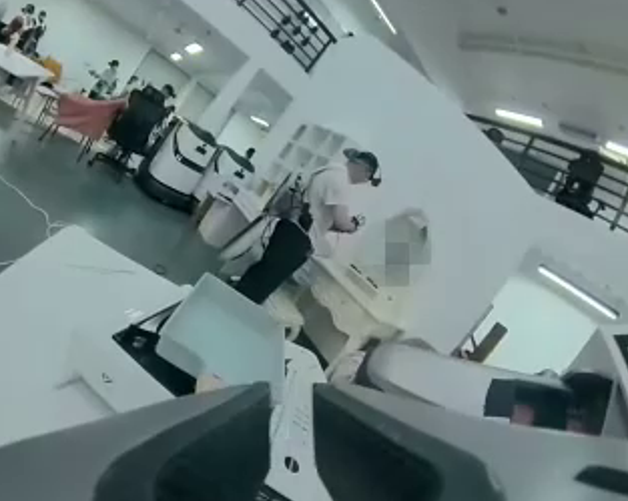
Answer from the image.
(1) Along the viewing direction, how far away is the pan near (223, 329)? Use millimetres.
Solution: 423 millimetres.
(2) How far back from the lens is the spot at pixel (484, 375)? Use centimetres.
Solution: 12.8 centimetres.
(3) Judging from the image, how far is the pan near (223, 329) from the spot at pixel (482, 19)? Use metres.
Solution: 5.987 metres.
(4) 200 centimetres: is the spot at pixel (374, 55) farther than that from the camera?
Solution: Yes.
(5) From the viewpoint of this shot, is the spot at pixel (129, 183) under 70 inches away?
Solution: No.
